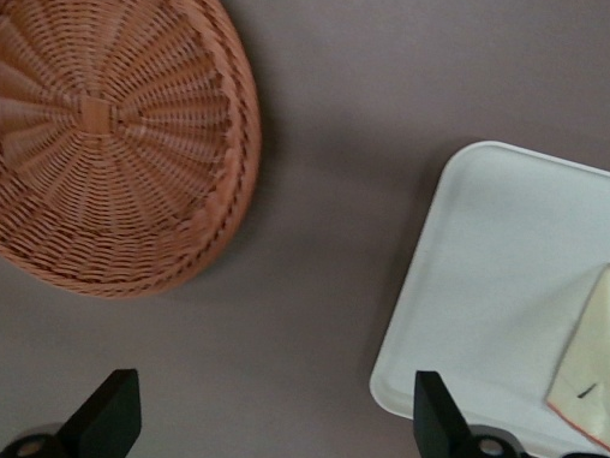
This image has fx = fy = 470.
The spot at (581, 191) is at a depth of 348 mm.
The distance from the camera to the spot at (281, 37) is 351 mm.
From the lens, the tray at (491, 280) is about 386 mm away.
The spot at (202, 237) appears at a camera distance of 366 mm.
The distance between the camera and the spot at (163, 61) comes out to 360 mm.
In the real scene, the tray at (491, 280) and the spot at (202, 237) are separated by 240 mm, point to point.
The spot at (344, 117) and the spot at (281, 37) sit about 76 mm from each other.
